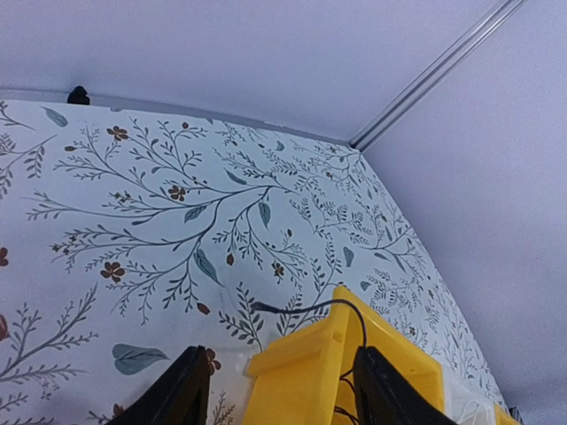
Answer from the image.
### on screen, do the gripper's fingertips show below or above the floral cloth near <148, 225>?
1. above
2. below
2. below

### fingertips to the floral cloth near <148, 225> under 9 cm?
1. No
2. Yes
1. No

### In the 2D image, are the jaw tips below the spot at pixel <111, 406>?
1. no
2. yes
1. no

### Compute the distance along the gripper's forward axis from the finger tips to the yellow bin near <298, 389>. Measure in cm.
1.7 cm.

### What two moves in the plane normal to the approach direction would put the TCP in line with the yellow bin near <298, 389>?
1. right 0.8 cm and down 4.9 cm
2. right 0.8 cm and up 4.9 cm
1. right 0.8 cm and down 4.9 cm

